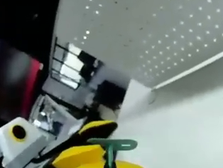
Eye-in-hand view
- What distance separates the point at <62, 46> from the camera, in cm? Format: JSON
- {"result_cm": 509.2}
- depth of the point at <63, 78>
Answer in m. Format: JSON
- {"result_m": 5.646}
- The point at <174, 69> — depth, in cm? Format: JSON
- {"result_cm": 38.4}
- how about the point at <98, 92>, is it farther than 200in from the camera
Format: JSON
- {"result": false}
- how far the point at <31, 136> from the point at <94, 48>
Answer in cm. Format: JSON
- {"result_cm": 31.1}
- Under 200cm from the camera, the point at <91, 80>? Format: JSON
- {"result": false}
